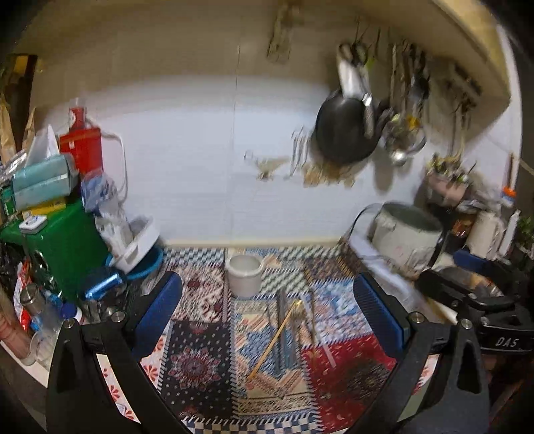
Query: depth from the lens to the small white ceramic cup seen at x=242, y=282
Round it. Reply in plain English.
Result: The estimated depth of the small white ceramic cup seen at x=242, y=282 from the camera is 47 centimetres.
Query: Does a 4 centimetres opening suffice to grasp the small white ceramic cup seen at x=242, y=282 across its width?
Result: No
